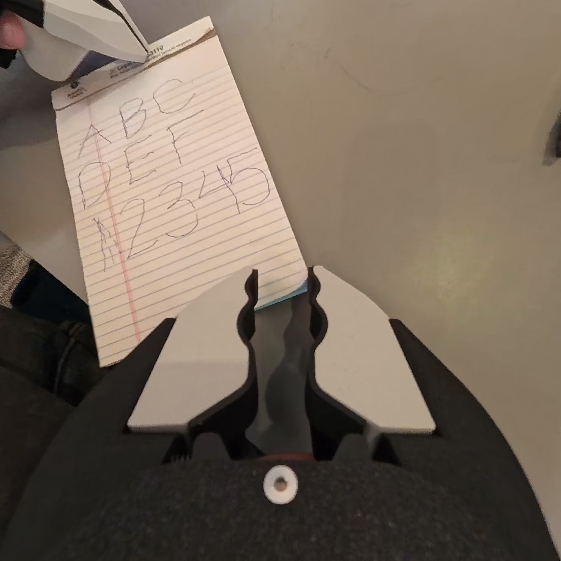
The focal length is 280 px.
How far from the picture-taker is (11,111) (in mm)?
224

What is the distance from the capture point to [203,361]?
0.251 ft

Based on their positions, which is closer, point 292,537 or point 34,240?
point 292,537

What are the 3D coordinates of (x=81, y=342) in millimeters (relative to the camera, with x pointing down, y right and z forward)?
(62, -191, 270)

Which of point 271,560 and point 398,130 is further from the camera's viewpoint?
point 398,130

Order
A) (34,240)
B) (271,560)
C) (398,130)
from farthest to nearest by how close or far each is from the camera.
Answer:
(34,240), (398,130), (271,560)

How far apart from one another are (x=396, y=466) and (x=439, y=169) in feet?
0.493

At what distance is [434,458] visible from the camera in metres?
0.055

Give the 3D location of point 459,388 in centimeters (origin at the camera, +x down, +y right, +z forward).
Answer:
(2.8, 4.5, 6.9)

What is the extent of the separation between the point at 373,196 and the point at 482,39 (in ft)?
0.364

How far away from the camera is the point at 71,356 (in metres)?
0.255

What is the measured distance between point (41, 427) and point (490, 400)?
0.843 feet

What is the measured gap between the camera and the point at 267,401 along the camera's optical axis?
0.140m

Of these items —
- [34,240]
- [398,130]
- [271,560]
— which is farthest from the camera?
[34,240]

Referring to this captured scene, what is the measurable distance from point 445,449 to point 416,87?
0.608 ft

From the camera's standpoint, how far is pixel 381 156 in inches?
6.22

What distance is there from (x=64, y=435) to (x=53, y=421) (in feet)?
0.583

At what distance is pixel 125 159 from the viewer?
192 mm

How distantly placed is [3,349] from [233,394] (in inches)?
9.89

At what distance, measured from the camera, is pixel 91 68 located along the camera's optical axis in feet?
0.716

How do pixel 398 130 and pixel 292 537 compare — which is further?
pixel 398 130

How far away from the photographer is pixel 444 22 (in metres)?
0.169

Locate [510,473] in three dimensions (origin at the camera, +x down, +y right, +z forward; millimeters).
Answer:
(38, 45, 52)
